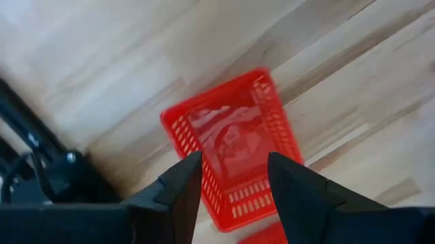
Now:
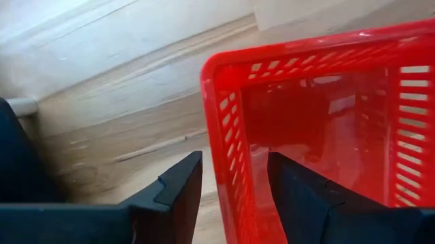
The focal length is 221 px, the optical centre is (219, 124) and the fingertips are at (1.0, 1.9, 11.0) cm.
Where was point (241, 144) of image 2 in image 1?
[195, 144]
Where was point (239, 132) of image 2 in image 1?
[193, 138]
